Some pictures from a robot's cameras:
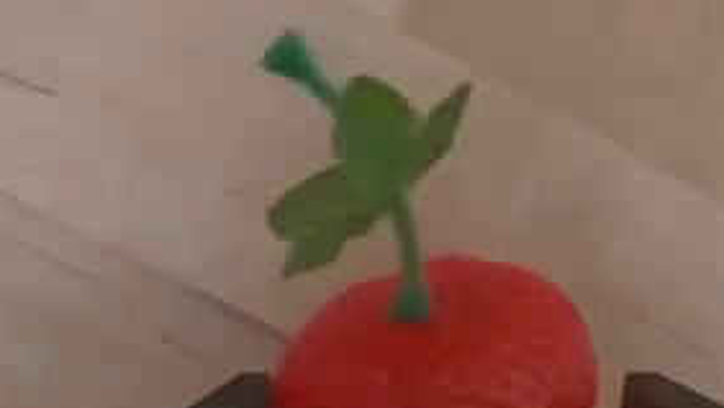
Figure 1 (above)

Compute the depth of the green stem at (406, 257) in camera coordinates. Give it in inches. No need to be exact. 4 in
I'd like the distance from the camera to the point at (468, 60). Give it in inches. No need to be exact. 5 in
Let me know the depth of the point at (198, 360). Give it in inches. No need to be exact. 5 in
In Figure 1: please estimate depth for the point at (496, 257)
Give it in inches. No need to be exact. 5 in
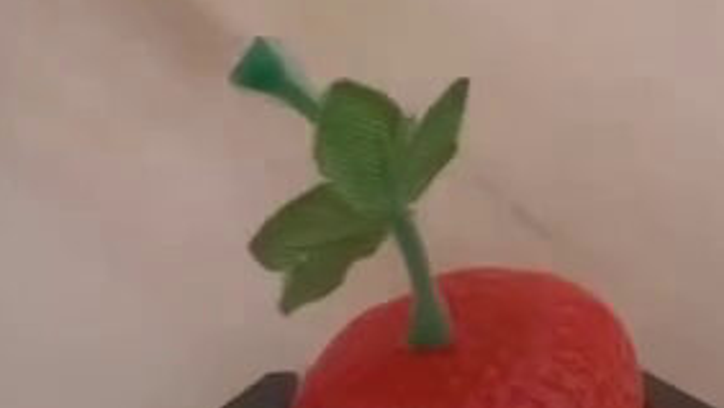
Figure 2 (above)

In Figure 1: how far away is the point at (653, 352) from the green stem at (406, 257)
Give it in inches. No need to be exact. 2 in
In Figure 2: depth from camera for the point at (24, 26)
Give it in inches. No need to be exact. 6 in
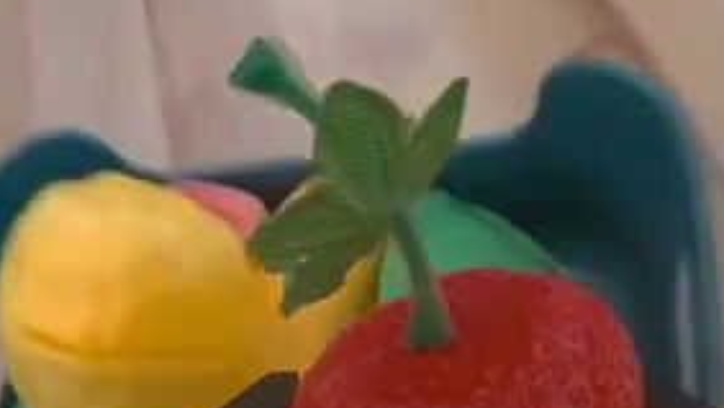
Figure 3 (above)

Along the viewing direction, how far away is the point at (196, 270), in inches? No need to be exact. 6 in
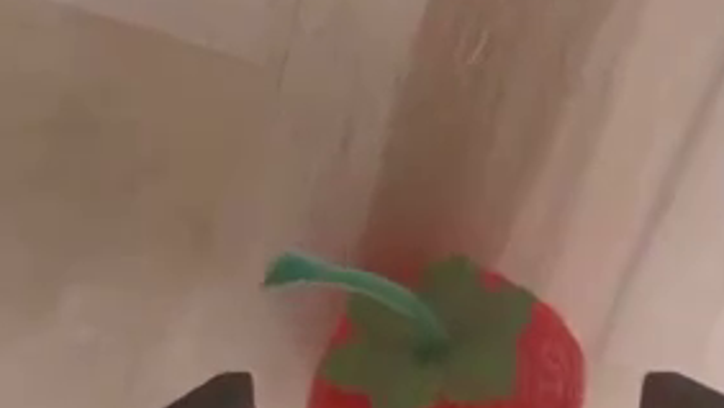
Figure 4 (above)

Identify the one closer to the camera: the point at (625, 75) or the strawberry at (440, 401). the strawberry at (440, 401)
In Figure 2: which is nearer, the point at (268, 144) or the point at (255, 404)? the point at (255, 404)
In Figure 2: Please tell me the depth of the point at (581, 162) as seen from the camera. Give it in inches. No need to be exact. 6 in
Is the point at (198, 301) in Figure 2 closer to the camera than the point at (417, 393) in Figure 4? no
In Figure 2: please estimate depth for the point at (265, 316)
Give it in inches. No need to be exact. 6 in
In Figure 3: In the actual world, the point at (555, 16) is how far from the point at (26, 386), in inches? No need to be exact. 7 in
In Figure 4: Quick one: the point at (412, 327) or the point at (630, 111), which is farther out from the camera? the point at (630, 111)
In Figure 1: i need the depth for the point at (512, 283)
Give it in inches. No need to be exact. 4 in
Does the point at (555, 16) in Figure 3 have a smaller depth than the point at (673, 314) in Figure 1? no
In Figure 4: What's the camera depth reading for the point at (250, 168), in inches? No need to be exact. 5 in
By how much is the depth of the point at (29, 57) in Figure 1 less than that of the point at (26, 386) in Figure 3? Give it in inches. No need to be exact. 1 in
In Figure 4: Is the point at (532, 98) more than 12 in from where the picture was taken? no
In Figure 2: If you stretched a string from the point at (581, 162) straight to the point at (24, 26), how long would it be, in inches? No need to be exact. 4 in
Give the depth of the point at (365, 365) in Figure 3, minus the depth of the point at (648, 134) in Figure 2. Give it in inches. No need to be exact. -2 in
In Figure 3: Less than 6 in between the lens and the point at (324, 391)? yes
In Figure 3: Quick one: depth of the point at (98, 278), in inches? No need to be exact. 5 in
